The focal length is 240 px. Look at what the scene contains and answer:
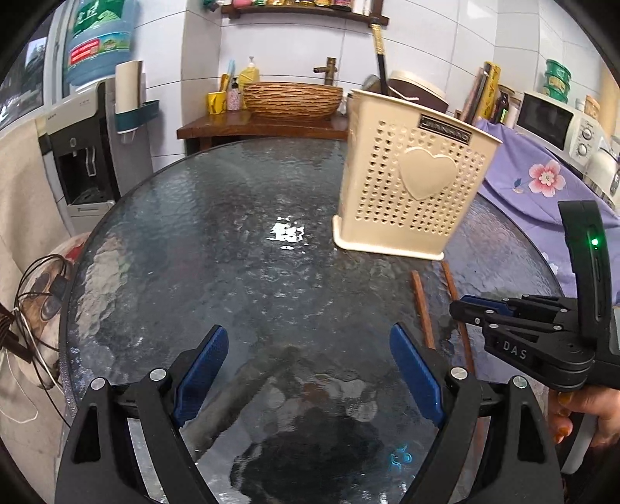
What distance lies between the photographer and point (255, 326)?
171mm

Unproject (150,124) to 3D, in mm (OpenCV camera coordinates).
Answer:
(-619, -528, 653)

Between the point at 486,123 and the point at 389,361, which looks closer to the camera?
the point at 389,361

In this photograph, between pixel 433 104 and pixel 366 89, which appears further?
pixel 433 104

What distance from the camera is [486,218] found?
0.370m

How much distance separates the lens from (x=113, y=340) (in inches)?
5.39

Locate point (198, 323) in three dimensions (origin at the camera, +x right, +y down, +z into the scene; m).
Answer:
(-0.087, 0.048, 0.166)

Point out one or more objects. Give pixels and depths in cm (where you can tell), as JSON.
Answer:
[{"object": "dark utensil handle", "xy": [382, 58]}, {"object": "microwave", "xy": [558, 124]}, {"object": "water dispenser", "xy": [85, 147]}, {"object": "woven basin", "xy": [293, 99], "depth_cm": 64.1}, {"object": "purple flowered cloth", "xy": [543, 182]}]

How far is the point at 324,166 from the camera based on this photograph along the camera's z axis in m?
0.424

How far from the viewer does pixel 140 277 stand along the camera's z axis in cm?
18.8

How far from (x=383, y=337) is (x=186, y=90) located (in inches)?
38.55

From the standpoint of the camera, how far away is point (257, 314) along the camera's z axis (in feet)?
0.589

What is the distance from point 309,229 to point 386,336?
0.146 m

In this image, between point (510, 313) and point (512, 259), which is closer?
point (510, 313)

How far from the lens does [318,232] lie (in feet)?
0.871

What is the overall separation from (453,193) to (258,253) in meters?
0.199

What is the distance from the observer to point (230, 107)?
0.867 m

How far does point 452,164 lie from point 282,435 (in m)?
0.243
